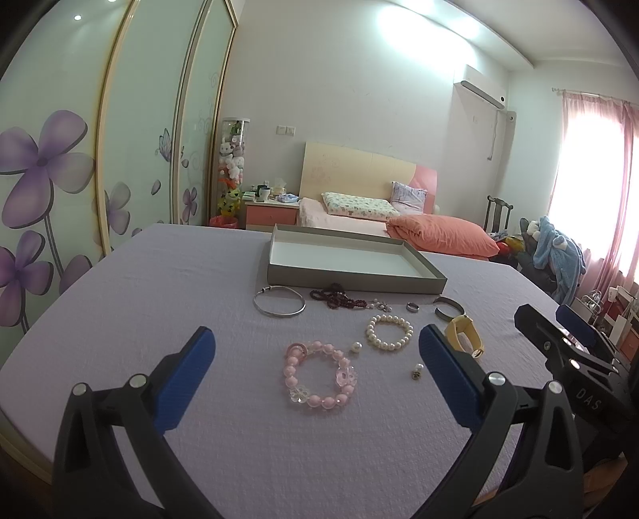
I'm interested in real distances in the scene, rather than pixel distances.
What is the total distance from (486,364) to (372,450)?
218 mm

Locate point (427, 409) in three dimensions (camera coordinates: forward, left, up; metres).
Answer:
(0.202, -0.112, -0.154)

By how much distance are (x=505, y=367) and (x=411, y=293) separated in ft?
0.71

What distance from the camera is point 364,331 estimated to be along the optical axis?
1.018ft

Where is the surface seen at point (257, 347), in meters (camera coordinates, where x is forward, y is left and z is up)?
(0.256, 0.069, -0.097)

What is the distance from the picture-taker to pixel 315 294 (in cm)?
37.6

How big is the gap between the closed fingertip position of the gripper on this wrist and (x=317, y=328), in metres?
0.18

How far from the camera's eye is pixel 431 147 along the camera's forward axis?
7.611 feet

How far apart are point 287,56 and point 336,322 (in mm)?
2511

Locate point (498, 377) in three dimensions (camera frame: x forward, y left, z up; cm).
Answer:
(6.1, -6.2, -4.1)

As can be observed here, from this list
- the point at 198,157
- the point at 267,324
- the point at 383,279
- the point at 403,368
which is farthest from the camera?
the point at 198,157

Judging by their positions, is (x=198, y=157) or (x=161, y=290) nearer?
(x=161, y=290)

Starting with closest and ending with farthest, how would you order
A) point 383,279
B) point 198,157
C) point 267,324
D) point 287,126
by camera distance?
point 267,324
point 383,279
point 198,157
point 287,126

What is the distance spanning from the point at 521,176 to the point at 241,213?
330.7cm

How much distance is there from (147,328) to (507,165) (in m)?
3.74

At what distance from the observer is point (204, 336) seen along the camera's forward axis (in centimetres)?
9.5

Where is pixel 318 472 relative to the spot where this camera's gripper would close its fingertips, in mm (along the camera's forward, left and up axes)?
(8, 0, -130)

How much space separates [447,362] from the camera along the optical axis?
0.269 feet

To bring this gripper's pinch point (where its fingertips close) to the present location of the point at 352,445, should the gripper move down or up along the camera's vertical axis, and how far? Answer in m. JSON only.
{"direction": "down", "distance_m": 0.122}

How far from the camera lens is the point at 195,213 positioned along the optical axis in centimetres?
182.9

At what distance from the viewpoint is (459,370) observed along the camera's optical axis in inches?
2.87

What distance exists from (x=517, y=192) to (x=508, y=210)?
1.112ft

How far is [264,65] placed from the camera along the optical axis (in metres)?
1.75

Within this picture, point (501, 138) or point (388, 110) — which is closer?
point (388, 110)

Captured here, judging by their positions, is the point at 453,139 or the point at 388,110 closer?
the point at 388,110

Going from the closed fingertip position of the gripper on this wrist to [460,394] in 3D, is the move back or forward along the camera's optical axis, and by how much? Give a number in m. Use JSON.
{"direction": "back", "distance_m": 0.062}

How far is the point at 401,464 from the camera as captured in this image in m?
0.15
